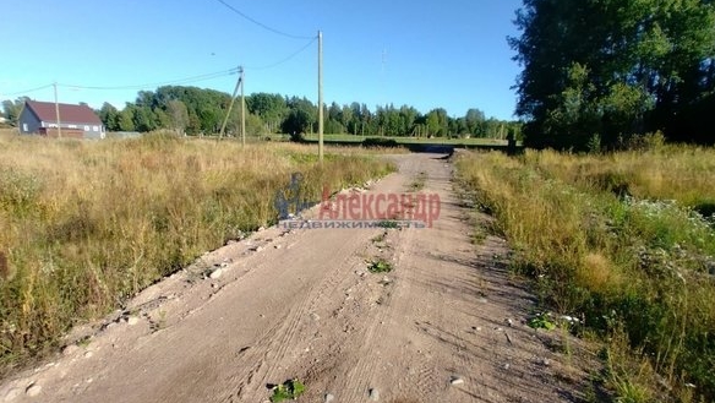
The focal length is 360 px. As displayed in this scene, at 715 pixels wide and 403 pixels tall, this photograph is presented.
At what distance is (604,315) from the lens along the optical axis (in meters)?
3.31

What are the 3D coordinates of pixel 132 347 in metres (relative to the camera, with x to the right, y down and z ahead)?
(-1.85, 1.20, 2.96)

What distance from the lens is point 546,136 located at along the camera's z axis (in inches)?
1061

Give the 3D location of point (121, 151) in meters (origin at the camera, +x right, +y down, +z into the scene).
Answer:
(-10.15, -2.16, 15.47)

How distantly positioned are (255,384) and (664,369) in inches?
116

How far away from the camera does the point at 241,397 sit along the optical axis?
2.40 metres

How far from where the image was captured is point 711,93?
2214cm

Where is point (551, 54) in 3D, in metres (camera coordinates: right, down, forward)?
(14.40, -10.90, 26.62)

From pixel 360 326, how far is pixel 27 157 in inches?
579

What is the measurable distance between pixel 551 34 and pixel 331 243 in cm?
2847

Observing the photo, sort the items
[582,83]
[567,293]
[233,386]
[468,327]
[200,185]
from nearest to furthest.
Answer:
[233,386]
[468,327]
[567,293]
[200,185]
[582,83]

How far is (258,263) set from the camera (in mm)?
4865

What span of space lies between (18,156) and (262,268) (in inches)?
513

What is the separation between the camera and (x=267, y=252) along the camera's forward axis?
531cm

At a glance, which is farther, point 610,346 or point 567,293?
point 567,293

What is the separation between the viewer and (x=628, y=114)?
23363 millimetres

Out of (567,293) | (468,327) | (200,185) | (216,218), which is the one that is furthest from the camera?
(200,185)

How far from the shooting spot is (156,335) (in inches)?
124

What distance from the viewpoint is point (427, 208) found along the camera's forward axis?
8695 millimetres

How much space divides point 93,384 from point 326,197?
24.3ft

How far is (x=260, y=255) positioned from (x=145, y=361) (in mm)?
2468

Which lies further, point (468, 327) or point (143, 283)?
point (143, 283)

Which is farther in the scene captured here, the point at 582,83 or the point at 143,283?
the point at 582,83
